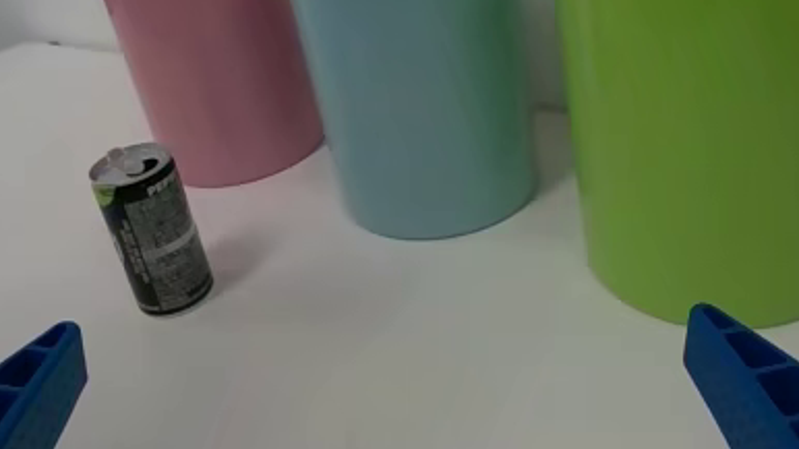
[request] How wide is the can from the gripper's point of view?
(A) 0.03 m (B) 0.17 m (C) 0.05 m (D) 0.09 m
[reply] C
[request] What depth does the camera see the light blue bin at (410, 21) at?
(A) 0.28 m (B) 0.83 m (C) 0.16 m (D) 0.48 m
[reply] D
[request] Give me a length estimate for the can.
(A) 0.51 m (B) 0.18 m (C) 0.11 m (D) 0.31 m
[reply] C
